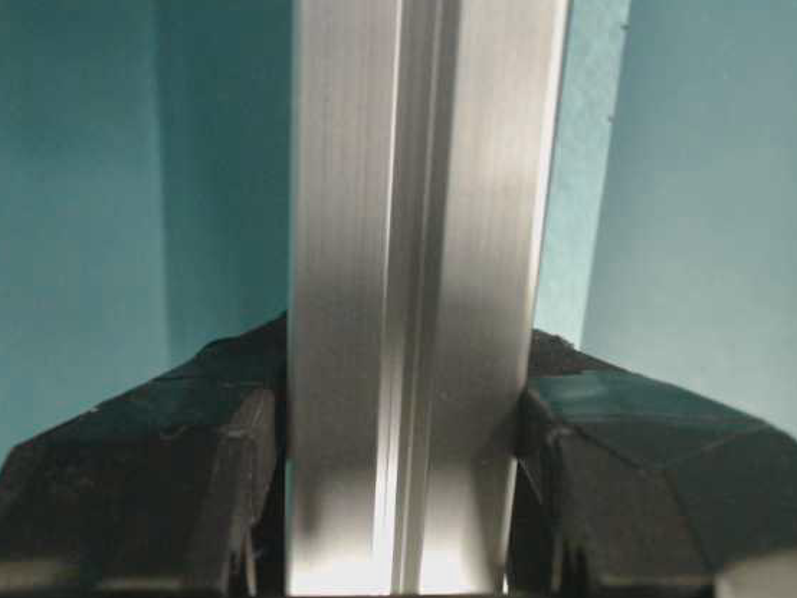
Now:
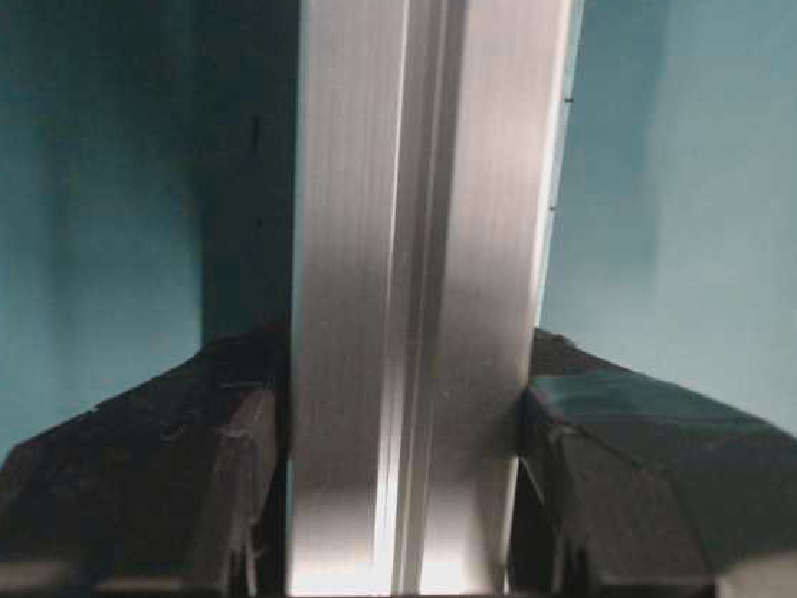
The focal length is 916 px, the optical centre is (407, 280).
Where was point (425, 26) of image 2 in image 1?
moved
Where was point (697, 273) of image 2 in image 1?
[728, 192]
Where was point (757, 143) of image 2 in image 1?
[777, 83]
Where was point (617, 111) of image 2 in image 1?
[662, 58]
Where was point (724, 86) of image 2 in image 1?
[749, 37]
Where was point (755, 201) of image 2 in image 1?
[776, 132]
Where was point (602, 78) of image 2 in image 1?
[649, 32]
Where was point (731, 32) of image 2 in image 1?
out of view
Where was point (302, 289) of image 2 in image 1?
moved
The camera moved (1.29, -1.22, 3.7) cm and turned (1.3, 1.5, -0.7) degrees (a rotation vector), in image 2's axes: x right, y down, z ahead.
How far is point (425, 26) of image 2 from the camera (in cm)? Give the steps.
Same point in image 1: it moved, so can't triangulate
Depth by eye ~ 10.4 cm
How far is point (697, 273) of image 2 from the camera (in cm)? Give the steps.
Same point in image 1: (728, 192)
Lens distortion: small
With the camera's turn undone = (728, 192) rotated by (-1.3, -1.5, 0.7) degrees = (702, 217)
Parallax in y = 217 - 273 = -56 px
Pixels from centre = 217 - 280 = -63 px
Depth = (focal length * move down - pixels from centre * move ahead) / parallax = (916 * (-1.22) - (-63) * 3.7) / (-56) = (-1117.52 - (-233.1)) / (-56) = -884.42 / (-56) = 15.8 cm
